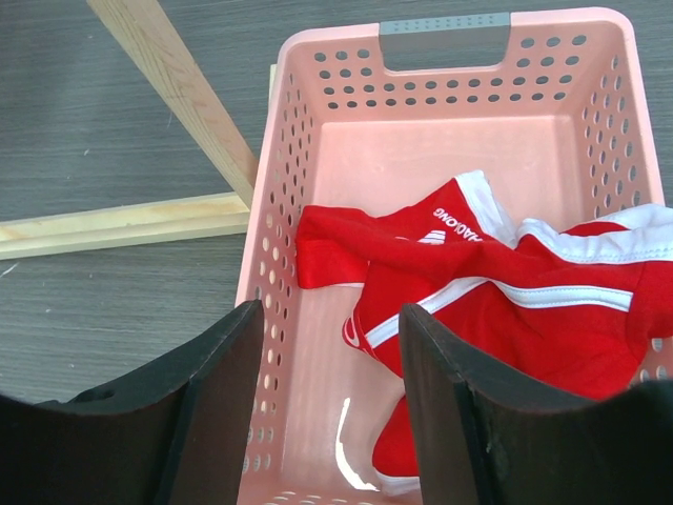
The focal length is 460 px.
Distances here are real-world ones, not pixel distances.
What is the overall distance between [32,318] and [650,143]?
43.6 centimetres

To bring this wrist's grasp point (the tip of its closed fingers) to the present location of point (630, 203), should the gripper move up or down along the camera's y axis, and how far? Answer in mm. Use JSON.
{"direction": "up", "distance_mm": 46}

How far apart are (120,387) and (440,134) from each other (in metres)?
0.32

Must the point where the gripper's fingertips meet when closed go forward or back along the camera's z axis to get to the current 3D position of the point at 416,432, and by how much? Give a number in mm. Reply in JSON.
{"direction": "back", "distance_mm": 33}

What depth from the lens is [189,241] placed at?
35.8cm

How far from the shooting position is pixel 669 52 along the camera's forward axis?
0.34 metres

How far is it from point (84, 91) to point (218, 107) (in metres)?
0.29

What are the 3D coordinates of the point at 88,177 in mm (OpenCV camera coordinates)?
(-220, -67, 402)

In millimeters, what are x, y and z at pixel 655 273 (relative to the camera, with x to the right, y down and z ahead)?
(131, 8, 185)

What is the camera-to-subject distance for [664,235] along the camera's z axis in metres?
0.19

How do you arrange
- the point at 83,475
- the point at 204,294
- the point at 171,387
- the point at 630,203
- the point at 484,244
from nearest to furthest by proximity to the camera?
the point at 83,475, the point at 171,387, the point at 484,244, the point at 630,203, the point at 204,294

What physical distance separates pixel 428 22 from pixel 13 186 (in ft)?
1.27

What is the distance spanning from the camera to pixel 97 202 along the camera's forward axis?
1.279ft

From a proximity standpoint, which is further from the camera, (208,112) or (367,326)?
(367,326)

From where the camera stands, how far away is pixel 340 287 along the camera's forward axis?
318mm

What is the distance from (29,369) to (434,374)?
360 mm

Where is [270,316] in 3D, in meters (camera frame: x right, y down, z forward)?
(-0.039, 0.038, 0.271)

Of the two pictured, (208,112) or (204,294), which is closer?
(208,112)

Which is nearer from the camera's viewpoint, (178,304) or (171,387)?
(171,387)

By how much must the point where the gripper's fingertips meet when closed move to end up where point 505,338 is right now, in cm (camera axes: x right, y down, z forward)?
(8.2, 2.1, 6.4)

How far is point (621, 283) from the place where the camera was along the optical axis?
7.53 inches

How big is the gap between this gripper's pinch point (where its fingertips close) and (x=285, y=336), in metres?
0.15

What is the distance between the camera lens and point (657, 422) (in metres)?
0.04

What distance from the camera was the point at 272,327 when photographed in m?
0.28

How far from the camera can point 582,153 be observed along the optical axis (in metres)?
0.31

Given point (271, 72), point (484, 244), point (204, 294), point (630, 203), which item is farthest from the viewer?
point (271, 72)

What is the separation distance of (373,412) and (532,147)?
0.22 metres
